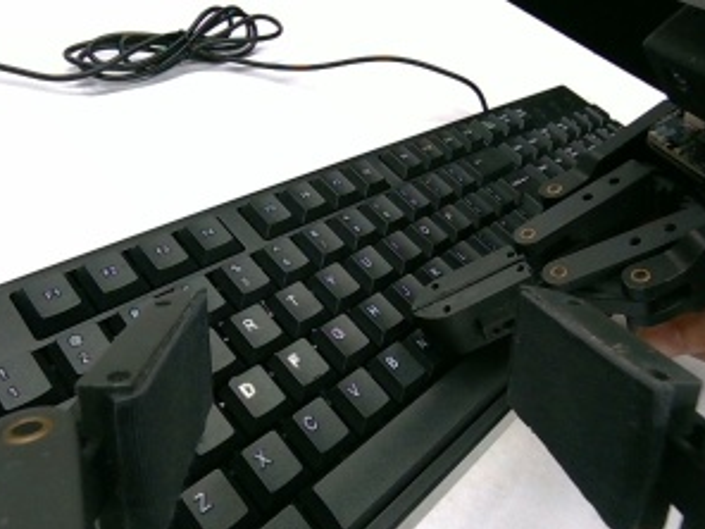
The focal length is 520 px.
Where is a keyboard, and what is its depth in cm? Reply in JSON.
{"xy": [351, 411], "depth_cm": 16.1}
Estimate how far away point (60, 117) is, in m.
0.243
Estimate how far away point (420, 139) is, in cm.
27.6
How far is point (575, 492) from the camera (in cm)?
18.4
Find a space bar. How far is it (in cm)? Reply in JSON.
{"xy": [360, 484], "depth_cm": 14.7}
